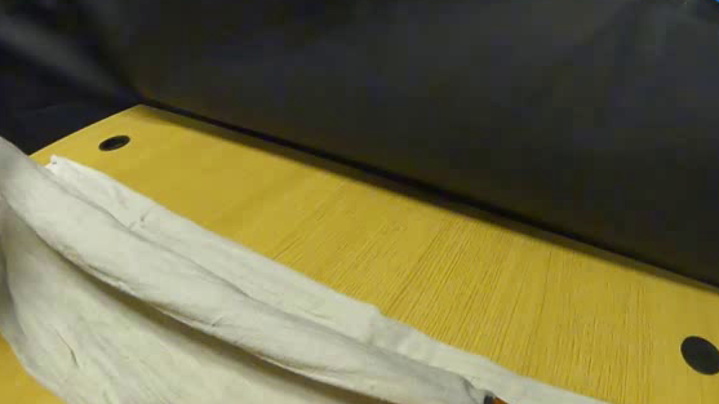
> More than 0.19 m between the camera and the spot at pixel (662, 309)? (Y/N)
Y
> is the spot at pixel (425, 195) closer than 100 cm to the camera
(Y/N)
Y
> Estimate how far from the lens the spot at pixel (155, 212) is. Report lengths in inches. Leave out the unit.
16.6
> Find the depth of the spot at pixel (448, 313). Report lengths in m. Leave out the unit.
0.344
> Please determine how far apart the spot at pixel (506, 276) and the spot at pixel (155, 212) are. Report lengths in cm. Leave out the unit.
38.4
